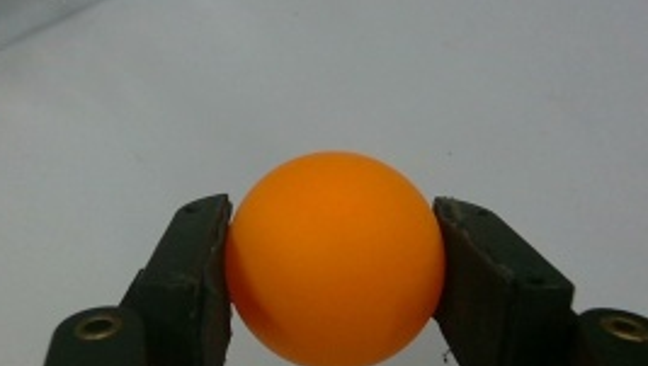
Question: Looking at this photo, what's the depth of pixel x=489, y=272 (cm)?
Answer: Roughly 7.5 cm.

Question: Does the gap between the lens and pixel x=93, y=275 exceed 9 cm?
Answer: Yes.

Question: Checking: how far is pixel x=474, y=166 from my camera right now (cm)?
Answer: Roughly 23.0 cm.

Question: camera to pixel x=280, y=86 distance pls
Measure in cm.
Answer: Looks like 24.8 cm.

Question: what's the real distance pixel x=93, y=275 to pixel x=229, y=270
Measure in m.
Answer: roughly 0.128 m

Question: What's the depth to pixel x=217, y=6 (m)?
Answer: 0.276 m.

